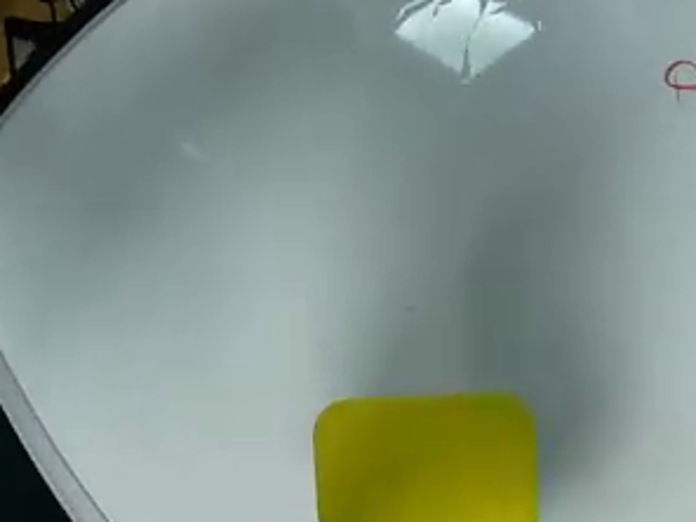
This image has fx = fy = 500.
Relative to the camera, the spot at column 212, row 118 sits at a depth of two hundred thirty-two millimetres.
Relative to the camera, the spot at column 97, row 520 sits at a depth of one hundred eighty millimetres.
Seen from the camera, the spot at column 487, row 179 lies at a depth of one hundred ninety-six millimetres.
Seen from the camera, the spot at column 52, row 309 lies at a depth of two hundred eighteen millimetres.
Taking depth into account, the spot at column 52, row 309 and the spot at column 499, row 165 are two hundred seventeen millimetres apart.
